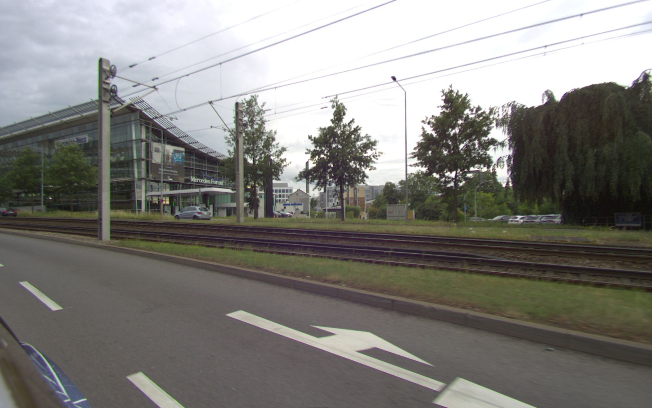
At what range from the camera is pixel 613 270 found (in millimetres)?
7210

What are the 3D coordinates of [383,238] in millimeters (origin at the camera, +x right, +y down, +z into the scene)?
(2564, 1394, 13833)

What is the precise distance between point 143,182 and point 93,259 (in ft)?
212

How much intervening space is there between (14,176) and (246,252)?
65934 mm

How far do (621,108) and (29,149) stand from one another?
78.9m

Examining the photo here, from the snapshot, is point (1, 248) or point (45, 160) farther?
point (45, 160)

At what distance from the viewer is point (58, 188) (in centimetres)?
5202

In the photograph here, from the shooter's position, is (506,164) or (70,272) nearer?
(70,272)

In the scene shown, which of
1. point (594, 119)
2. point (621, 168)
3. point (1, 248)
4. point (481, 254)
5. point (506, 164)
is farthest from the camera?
point (506, 164)

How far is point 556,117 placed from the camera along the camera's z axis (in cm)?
2353

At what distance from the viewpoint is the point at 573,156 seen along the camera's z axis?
75.0 ft

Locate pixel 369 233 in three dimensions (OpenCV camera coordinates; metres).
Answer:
(2.17, 1.29, 14.96)

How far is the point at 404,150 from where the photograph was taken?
28742 millimetres

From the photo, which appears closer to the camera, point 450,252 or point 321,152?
point 450,252

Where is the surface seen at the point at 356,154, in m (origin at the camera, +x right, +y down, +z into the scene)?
(3.03, -4.03, 29.18)

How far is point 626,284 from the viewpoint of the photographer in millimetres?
6603

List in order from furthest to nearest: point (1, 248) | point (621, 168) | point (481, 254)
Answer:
point (621, 168), point (1, 248), point (481, 254)

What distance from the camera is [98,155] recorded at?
14.5 m

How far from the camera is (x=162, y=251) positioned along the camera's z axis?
1022cm

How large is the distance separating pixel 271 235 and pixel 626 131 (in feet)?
76.7

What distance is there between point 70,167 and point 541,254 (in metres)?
61.5

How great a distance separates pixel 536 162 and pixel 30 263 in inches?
1105

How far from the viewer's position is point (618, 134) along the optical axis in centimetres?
2138
